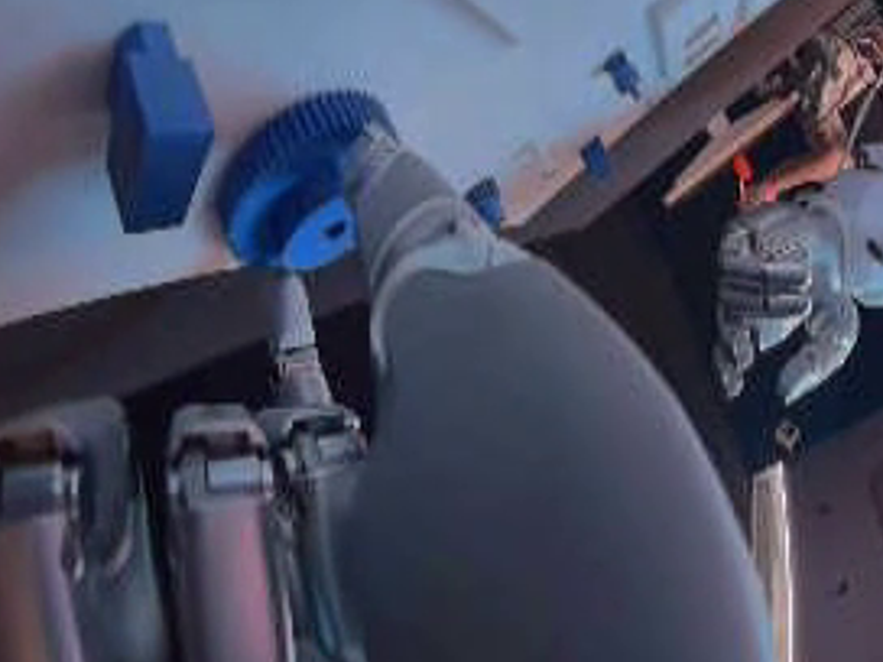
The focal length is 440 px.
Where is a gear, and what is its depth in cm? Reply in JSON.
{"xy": [306, 176], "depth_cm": 11.4}
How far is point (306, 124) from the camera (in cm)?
10.3
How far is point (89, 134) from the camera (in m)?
0.072
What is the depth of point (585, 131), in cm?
26.2
